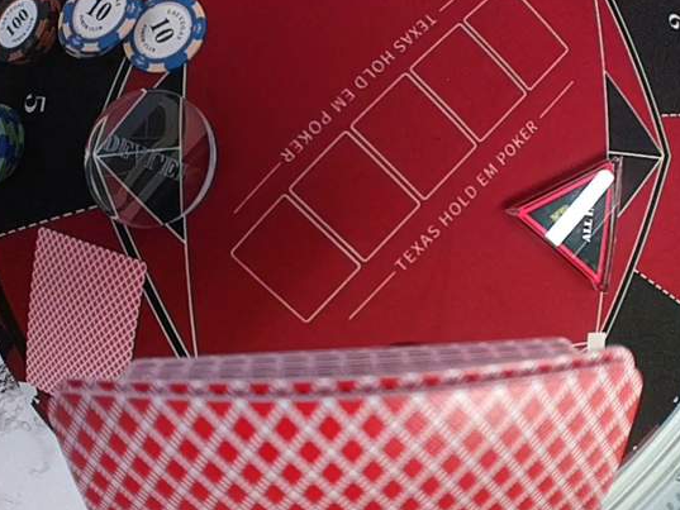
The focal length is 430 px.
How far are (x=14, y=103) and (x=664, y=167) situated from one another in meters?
0.345

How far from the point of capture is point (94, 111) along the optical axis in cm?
16.8

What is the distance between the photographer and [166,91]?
0.165 meters

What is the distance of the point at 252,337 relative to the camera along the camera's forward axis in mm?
187

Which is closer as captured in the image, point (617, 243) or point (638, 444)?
point (617, 243)

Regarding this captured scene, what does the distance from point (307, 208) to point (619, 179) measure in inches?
6.22

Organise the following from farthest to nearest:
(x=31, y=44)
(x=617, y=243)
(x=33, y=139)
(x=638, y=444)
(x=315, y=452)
1. (x=638, y=444)
2. (x=617, y=243)
3. (x=33, y=139)
4. (x=31, y=44)
5. (x=315, y=452)

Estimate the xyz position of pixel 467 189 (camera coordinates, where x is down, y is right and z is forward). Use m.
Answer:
(-0.029, 0.057, 0.183)

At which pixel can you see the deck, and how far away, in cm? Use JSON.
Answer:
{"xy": [350, 458], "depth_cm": 3.6}

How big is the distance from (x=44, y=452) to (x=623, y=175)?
1.178 feet

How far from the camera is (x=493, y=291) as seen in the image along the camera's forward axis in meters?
0.190

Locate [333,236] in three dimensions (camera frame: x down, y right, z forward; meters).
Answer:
(-0.008, -0.003, 0.183)

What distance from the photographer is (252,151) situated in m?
0.176

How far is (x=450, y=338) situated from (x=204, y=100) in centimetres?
15.4

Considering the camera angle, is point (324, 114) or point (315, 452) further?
point (324, 114)

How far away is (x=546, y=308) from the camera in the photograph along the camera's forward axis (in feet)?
0.633

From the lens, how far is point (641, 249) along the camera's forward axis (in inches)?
7.54

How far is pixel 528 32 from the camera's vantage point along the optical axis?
17.3 centimetres
